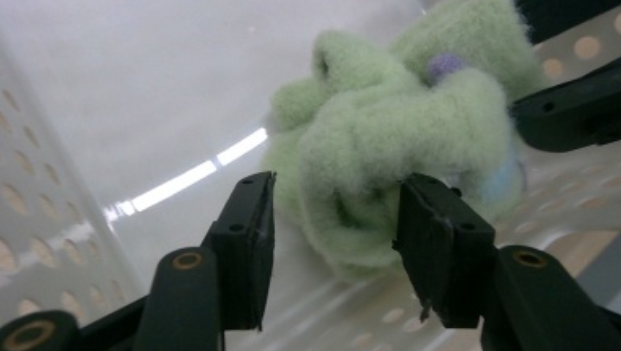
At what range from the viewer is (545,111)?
4.12 inches

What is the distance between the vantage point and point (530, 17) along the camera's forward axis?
127 millimetres

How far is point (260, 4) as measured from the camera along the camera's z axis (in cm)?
17.5

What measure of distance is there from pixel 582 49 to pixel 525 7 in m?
0.043

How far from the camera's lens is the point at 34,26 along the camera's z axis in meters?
0.149

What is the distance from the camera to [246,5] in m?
0.173

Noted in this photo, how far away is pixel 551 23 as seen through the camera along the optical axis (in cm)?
12.9

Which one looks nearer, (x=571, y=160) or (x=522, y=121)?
(x=522, y=121)

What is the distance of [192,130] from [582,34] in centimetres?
16.8

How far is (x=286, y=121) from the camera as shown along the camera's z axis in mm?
157

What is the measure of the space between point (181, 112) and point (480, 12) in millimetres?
121

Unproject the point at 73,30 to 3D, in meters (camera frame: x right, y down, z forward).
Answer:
(-0.103, -0.064, 0.152)

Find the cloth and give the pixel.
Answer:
[389, 142]

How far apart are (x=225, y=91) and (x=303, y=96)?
3.9cm

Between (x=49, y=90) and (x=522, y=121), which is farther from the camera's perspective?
(x=49, y=90)

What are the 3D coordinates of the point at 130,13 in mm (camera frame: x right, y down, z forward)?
(-82, -74, 160)

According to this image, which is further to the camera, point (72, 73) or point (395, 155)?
point (72, 73)

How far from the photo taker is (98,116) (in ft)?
0.482
